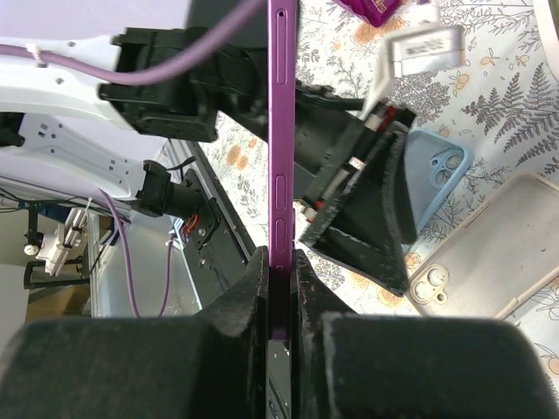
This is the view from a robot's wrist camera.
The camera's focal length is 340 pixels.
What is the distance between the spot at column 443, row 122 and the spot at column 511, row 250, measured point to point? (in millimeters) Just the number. 146
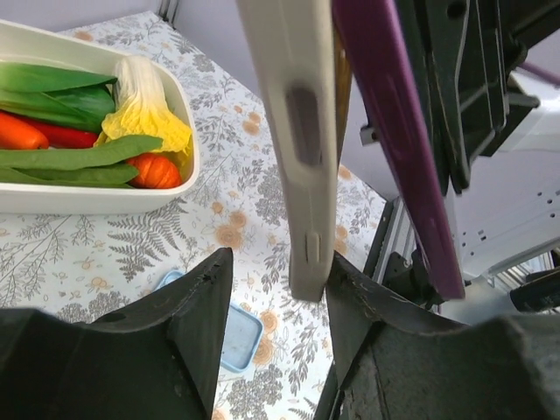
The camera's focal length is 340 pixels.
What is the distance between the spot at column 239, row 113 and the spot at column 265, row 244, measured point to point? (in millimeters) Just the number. 315
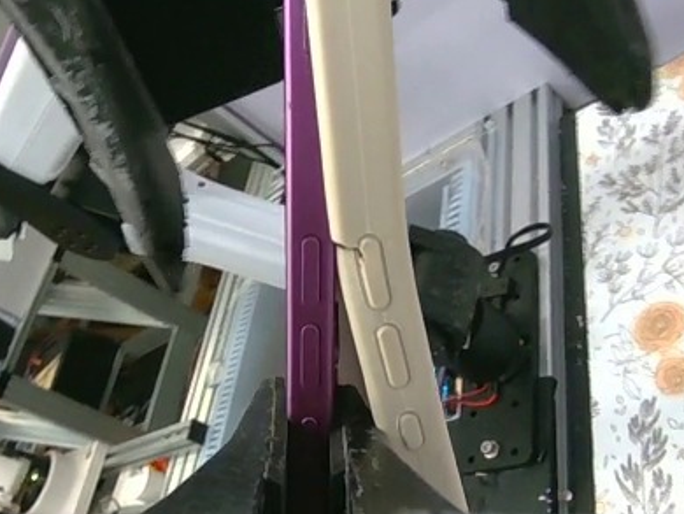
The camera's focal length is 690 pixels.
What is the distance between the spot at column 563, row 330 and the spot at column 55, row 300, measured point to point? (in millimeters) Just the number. 2285
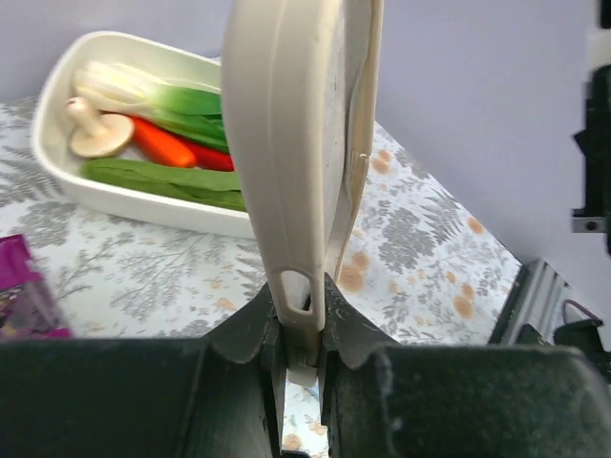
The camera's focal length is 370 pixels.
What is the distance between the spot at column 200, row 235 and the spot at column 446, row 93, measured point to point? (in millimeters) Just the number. 590
